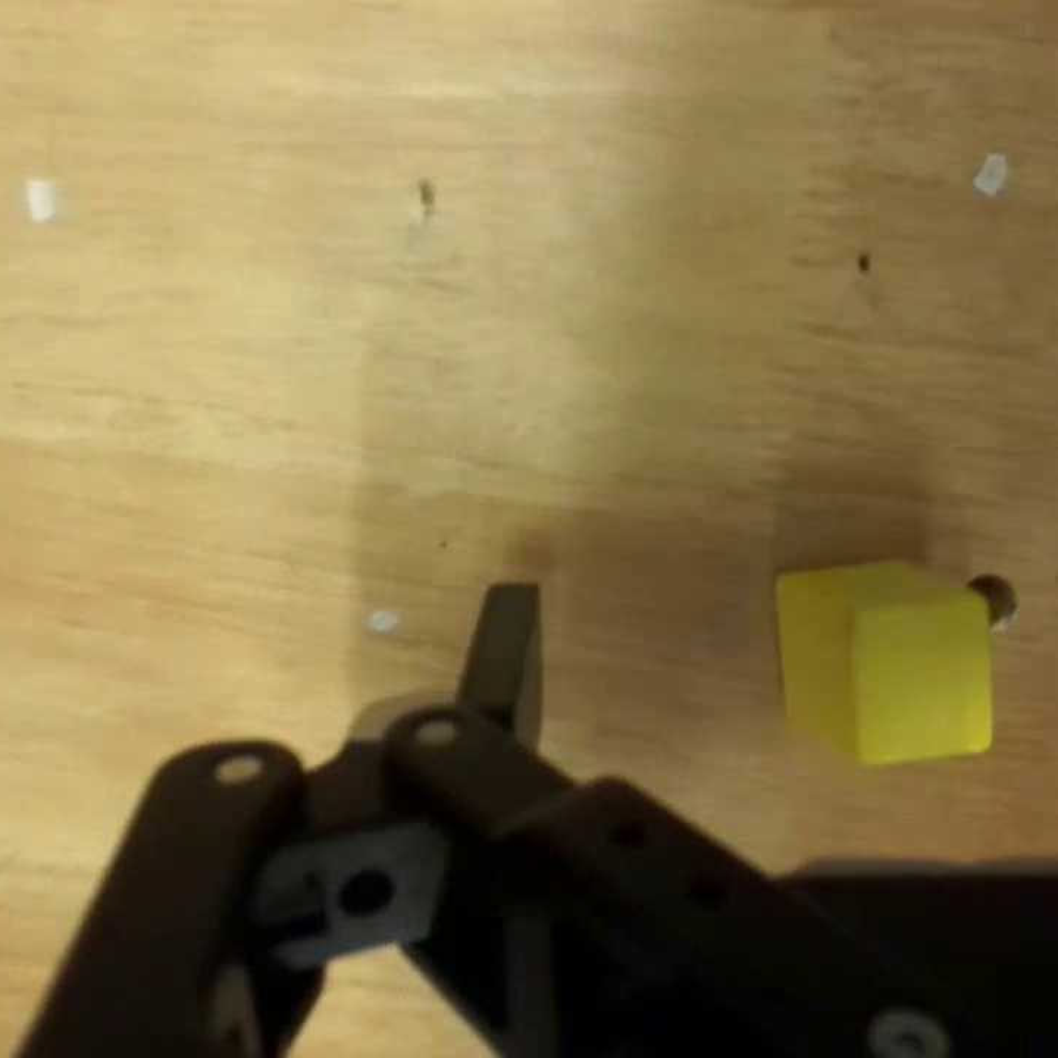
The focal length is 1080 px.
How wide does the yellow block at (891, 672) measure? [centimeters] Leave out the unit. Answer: 3.4
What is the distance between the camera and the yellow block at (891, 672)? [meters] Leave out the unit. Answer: 0.163
